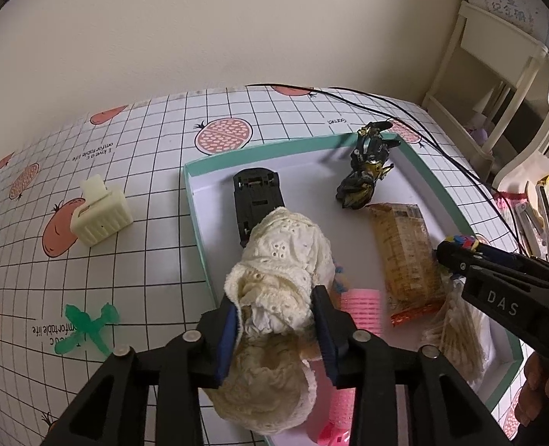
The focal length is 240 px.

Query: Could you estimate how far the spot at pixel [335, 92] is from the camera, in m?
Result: about 0.327m
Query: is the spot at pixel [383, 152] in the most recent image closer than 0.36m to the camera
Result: yes
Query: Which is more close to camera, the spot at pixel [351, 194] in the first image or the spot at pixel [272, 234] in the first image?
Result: the spot at pixel [272, 234] in the first image
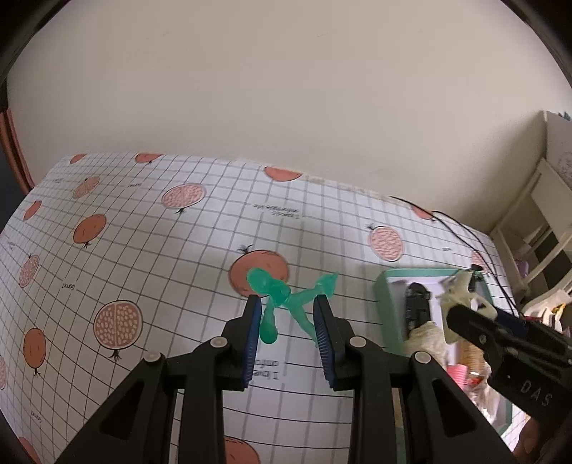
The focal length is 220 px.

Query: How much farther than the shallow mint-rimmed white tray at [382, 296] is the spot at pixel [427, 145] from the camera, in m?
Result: about 0.116m
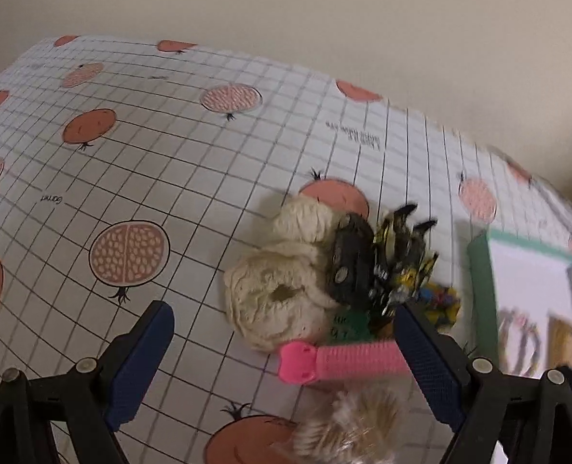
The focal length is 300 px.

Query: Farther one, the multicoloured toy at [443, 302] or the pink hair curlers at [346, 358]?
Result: the multicoloured toy
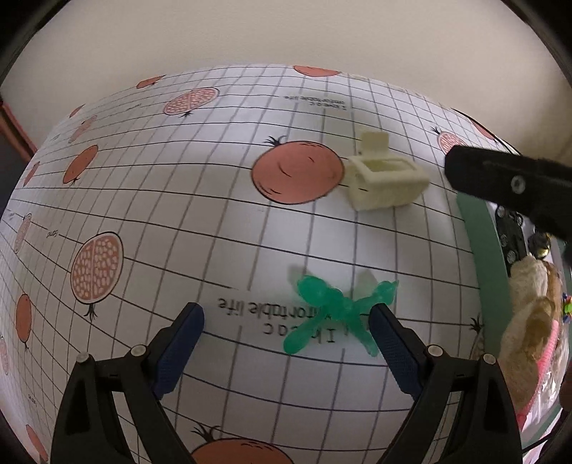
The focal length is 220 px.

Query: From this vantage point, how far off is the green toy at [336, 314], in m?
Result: about 0.115m
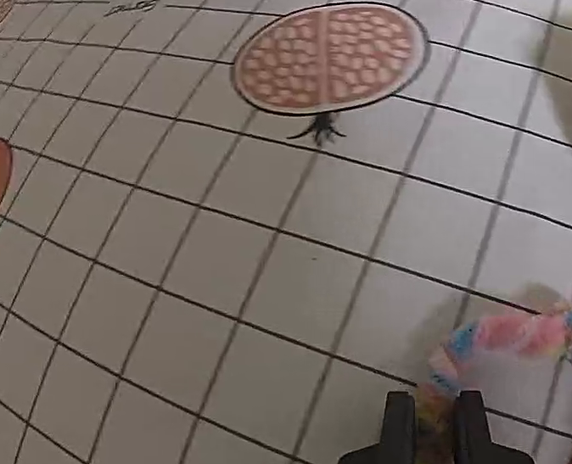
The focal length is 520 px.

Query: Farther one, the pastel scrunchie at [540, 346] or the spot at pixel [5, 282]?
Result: the spot at pixel [5, 282]
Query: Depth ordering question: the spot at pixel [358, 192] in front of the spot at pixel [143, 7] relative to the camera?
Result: yes
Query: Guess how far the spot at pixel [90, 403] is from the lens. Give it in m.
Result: about 0.147m
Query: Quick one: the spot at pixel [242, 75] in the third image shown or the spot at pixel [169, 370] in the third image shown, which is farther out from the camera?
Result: the spot at pixel [242, 75] in the third image shown
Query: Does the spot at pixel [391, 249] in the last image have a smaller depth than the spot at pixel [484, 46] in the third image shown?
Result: yes
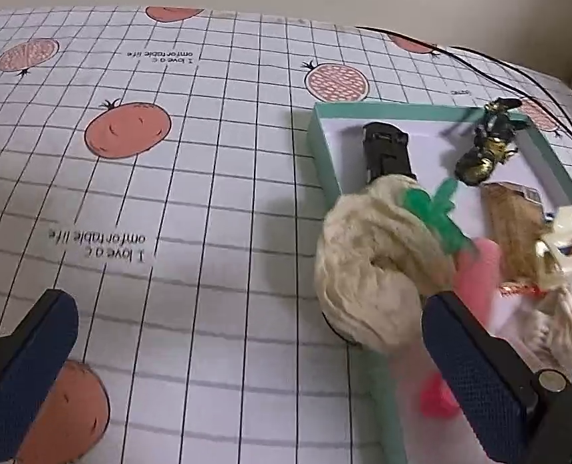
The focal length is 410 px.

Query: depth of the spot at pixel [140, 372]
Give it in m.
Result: about 0.201m
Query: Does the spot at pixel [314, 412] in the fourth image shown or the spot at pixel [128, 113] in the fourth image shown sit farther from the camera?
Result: the spot at pixel [128, 113] in the fourth image shown
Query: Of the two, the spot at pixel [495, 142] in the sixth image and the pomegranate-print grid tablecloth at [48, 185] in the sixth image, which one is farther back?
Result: the spot at pixel [495, 142] in the sixth image
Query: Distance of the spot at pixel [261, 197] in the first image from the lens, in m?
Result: about 0.165m
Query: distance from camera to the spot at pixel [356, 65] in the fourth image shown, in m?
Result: about 0.225m
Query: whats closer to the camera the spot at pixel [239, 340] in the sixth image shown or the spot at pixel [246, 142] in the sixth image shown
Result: the spot at pixel [239, 340] in the sixth image shown
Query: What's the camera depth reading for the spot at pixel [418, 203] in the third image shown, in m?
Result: about 0.284m
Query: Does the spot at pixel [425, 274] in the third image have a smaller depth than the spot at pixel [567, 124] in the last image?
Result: yes
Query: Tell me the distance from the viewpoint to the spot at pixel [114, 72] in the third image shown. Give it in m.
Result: about 0.328m
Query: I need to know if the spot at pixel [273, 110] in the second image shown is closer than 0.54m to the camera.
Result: yes
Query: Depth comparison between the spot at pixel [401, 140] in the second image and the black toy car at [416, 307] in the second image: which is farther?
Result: the spot at pixel [401, 140] in the second image
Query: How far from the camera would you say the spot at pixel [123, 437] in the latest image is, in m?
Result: about 0.180m
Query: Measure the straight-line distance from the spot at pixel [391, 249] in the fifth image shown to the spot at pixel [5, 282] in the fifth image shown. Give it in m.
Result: about 0.142m
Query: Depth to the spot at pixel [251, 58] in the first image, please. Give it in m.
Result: about 0.335m
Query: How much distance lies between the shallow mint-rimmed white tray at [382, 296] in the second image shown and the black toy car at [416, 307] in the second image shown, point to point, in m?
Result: about 0.046m
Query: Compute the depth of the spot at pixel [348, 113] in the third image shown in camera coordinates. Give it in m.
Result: about 0.337m
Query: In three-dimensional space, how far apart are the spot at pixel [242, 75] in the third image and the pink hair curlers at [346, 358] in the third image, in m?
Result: about 0.349m
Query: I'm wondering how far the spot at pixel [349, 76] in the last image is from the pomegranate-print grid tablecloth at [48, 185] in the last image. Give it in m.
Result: about 0.291m
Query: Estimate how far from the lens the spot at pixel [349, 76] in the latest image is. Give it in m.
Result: about 0.380m
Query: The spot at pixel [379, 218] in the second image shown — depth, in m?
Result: about 0.343m
